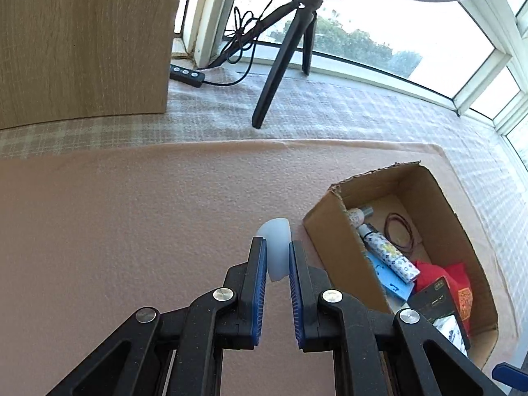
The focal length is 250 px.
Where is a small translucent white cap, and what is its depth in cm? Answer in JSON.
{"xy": [276, 248], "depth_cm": 12.2}
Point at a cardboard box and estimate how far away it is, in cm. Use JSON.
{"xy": [450, 211], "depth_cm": 25.4}
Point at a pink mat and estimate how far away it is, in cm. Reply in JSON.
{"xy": [91, 236], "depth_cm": 16.2}
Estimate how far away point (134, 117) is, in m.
0.245
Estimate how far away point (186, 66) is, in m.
0.320
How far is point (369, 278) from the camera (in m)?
0.165
